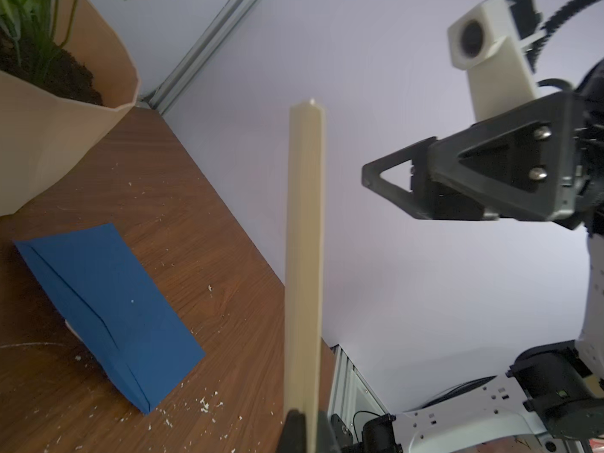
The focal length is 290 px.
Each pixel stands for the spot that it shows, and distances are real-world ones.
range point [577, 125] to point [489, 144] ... 4.2 cm
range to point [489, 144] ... 17.5 cm
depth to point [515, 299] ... 64.8 cm
